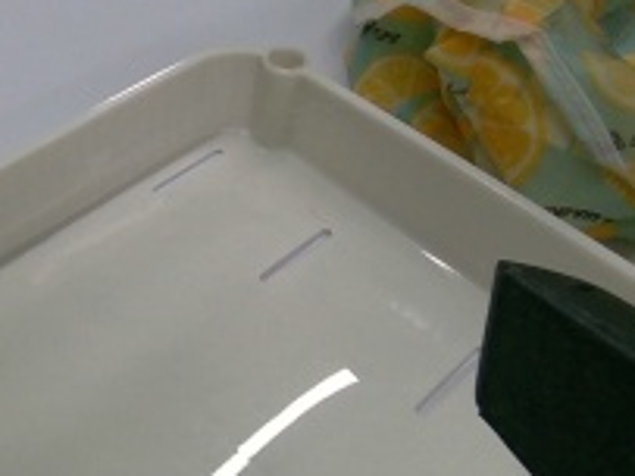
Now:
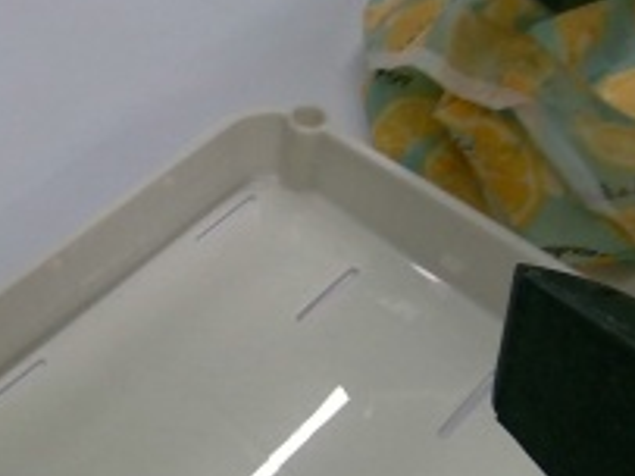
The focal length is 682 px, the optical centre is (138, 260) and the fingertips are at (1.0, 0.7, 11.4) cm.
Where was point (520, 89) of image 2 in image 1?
[526, 19]
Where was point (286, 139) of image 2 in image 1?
[260, 85]
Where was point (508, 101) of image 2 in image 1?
[512, 32]
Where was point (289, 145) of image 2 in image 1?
[263, 93]
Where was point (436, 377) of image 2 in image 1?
[413, 351]
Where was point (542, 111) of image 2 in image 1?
[550, 44]
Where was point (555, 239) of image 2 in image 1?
[556, 199]
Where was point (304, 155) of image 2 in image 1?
[280, 104]
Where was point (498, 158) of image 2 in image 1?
[496, 102]
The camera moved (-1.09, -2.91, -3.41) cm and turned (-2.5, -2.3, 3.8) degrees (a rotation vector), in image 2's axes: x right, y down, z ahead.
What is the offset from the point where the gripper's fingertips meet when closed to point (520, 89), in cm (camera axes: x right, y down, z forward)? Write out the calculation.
In image 1: (526, 19)
Lens distortion: small
Corrected for the turn = (526, 19) rotated by (2.5, 2.3, -3.8) degrees = (552, -49)
Shift in y = -49 − 89 = -138 px
Pixels from centre = -49 − 260 = -309 px
Depth = (focal length × move down − pixels from centre × move ahead) ÷ shift = (682 × (-2.91) − (-309) × (-3.41)) ÷ (-138) = (-1984.62 − 1053.69) ÷ (-138) = -3038.31 ÷ (-138) = 22.0 cm
Right of the camera ≈ 12.5 cm
Down from the camera ≈ -5.6 cm
From the fingertips = (right, down, depth) − fingertips = (12.5, -5.6, 22.0) − (1.0, 0.7, 11.4) = (11.5, -6.3, 10.6) cm
Between the fingers? no
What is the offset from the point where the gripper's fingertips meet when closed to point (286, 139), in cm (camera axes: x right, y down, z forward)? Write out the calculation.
In image 1: (260, 85)
Lens distortion: small
Corrected for the turn = (260, 85) rotated by (2.5, 2.3, -3.8) degrees = (277, 43)
Shift in y = 43 − 139 = -96 px
Pixels from centre = 43 − 260 = -217 px
Depth = (focal length × move down − pixels from centre × move ahead) ÷ shift = (682 × (-2.91) − (-217) × (-3.41)) ÷ (-96) = (-1984.62 − 739.97) ÷ (-96) = -2724.59 ÷ (-96) = 28.4 cm
Right of the camera = (x − centre x) × depth ÷ focal length = (286 − 138) × 28.4 ÷ 682 = 6.2 cm
Down from the camera = (y − centre y) × depth ÷ focal length = (139 − 260) × 28.4 ÷ 682 = -5.0 cm
From the fingertips = (right, down, depth) − fingertips = (6.2, -5.0, 28.4) − (1.0, 0.7, 11.4) = (5.2, -5.7, 17.0) cm
Between the fingers? no
